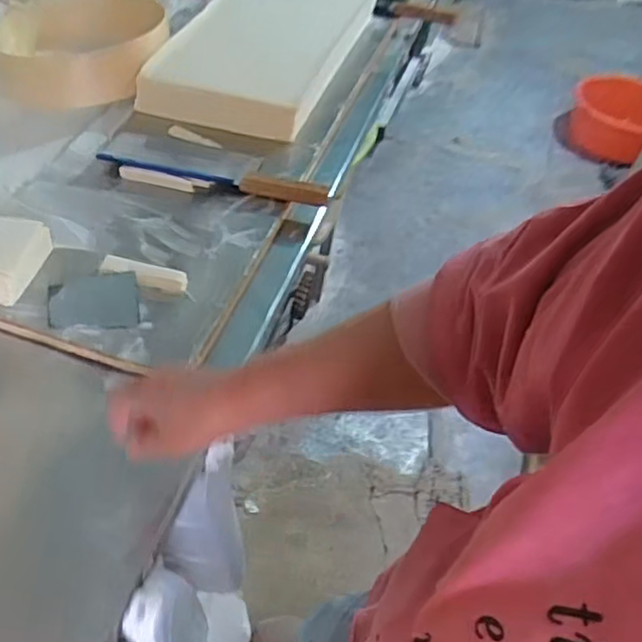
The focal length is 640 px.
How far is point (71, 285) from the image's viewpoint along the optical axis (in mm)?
717

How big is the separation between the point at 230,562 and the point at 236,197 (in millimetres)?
495

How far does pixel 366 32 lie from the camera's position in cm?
134.9

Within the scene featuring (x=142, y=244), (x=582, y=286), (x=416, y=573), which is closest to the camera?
(x=582, y=286)

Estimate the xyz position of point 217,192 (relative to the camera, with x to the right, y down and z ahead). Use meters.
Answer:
(-0.156, -0.173, 0.907)

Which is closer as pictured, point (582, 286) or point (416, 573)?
point (582, 286)

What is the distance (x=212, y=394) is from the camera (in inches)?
18.36

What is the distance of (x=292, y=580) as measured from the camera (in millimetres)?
1329

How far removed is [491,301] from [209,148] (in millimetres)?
728

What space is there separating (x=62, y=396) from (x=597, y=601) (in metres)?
0.581

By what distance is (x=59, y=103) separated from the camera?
3.285 ft

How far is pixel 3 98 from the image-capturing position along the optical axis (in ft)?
3.229

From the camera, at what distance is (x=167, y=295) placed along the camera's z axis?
0.758 meters

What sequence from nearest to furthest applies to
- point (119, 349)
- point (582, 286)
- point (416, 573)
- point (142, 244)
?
point (582, 286) → point (416, 573) → point (119, 349) → point (142, 244)

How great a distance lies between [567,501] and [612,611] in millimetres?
32

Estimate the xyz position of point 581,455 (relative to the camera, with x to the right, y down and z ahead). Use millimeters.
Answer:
(73, 42, 203)

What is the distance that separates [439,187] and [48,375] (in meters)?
2.320

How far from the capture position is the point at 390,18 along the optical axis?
4.733 feet

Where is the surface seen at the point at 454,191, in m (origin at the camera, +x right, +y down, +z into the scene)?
(0.482, -0.489, 2.788)

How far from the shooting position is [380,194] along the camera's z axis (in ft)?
8.710

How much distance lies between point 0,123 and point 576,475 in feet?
3.412

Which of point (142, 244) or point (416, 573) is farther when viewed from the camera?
point (142, 244)
